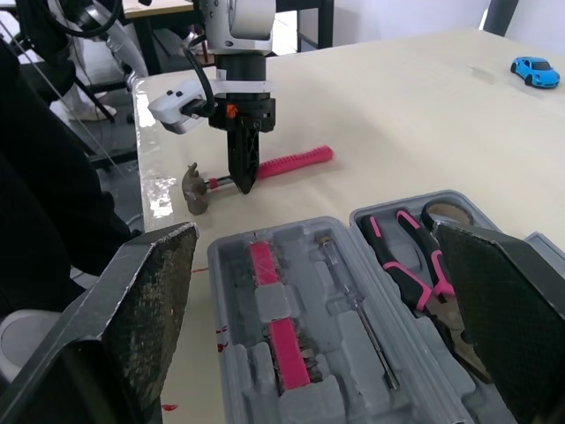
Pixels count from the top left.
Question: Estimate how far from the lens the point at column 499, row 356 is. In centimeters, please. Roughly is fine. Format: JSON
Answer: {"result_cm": 7}

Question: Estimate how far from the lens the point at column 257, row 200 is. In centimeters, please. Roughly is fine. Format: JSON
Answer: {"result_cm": 37}

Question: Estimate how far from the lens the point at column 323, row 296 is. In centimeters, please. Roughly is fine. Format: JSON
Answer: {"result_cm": 26}

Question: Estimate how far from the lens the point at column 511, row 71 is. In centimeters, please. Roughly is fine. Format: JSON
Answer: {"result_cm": 63}

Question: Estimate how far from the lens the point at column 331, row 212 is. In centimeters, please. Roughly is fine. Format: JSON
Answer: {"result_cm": 35}

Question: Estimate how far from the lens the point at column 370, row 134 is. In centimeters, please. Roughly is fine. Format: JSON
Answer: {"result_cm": 47}

